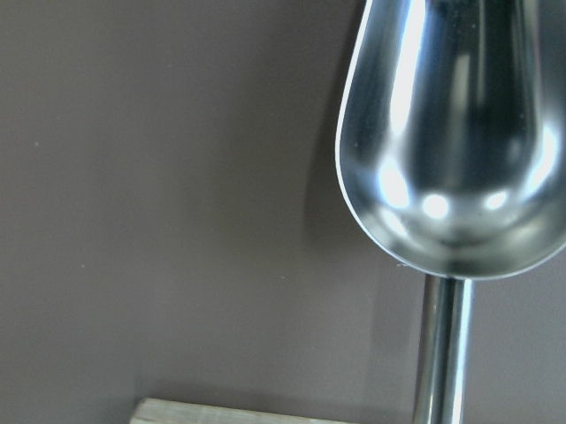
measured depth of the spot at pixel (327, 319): 8.4 inches
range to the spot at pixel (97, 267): 8.5 inches
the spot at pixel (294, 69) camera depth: 7.4 inches
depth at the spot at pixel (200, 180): 8.0 inches
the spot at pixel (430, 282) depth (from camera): 7.3 inches
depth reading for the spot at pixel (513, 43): 6.4 inches
